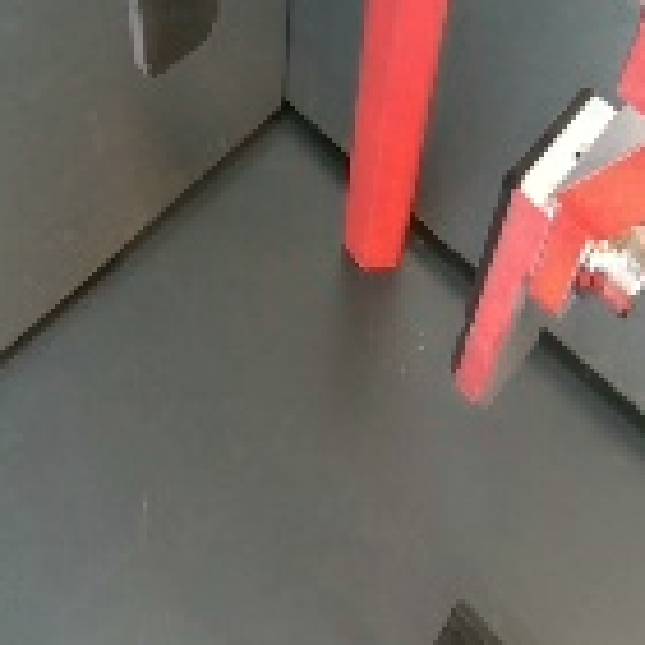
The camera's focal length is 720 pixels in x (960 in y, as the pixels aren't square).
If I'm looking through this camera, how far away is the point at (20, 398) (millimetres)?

320 mm

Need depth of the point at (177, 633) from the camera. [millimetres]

278 mm

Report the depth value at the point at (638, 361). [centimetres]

32.4 cm

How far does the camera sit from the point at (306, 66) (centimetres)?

40.0 cm

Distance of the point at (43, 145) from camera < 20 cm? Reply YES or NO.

NO

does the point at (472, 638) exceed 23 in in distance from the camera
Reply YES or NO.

NO

